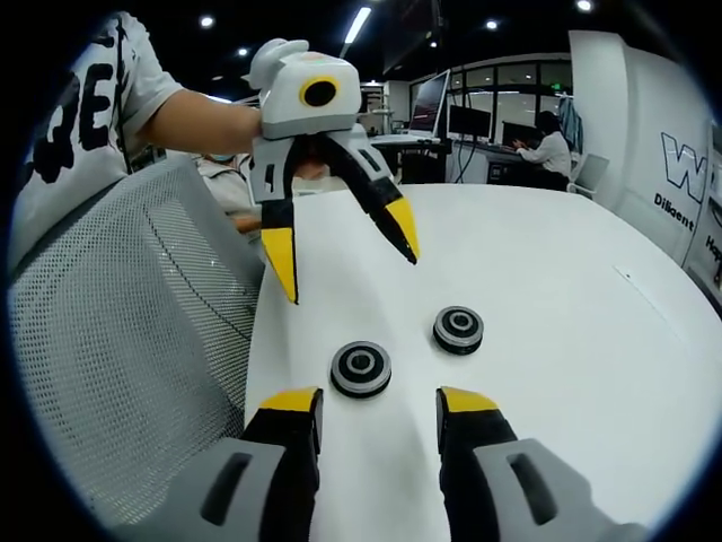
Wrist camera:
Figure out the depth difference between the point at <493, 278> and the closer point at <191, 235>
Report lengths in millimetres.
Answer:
68 mm
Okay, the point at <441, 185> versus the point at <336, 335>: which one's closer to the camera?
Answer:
the point at <336, 335>
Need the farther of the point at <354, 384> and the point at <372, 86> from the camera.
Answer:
the point at <372, 86>
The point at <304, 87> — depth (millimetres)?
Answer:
117 mm
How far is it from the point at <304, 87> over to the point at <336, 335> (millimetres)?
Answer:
197 mm
